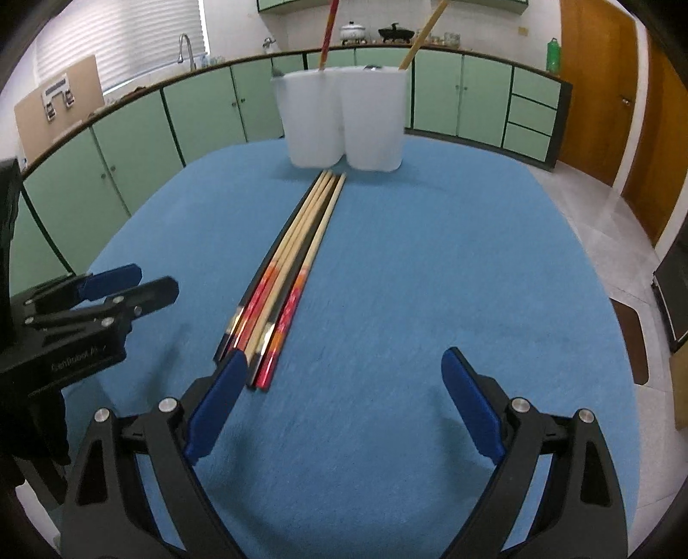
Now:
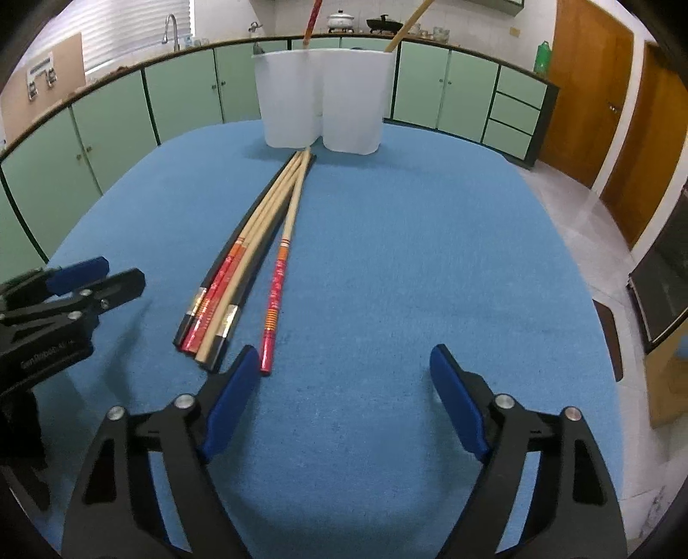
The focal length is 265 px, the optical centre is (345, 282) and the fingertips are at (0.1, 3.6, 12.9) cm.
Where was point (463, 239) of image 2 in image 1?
[482, 252]
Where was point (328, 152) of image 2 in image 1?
[353, 171]
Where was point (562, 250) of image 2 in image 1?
[580, 255]
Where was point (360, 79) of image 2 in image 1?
[377, 98]
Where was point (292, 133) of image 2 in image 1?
[316, 152]
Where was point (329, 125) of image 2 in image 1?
[351, 144]
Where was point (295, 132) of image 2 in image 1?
[319, 151]
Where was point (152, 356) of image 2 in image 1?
[191, 372]
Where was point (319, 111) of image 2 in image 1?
[340, 130]
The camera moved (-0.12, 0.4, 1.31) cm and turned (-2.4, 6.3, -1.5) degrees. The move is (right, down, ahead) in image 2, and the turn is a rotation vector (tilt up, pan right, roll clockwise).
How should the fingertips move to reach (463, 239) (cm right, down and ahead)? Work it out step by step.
In image 1: (482, 252)
Lens distortion: too large to triangulate
Depth by eye ≈ 18.9 cm
Right of the camera ≈ 9.2 cm
Down from the camera ≈ -3.3 cm
Offset = (right, down, depth) - fingertips = (9.2, -3.3, 18.9) - (0.1, 3.6, 12.9) = (9.1, -6.9, 6.0) cm
Between the fingers? no
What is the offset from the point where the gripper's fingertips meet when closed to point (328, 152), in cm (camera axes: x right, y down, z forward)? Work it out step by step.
In image 1: (353, 171)
Lens distortion: small
Without the rotation = (353, 171) rotated by (2.4, -6.3, 1.5) degrees = (327, 157)
Disparity in y = 157 - 152 = 5 px, too small to triangulate
Depth by eye ≈ 27.4 cm
Right of the camera ≈ -1.8 cm
Down from the camera ≈ -14.7 cm
Offset = (right, down, depth) - fingertips = (-1.8, -14.7, 27.4) - (0.1, 3.6, 12.9) = (-1.9, -18.3, 14.5) cm
Between the fingers? no
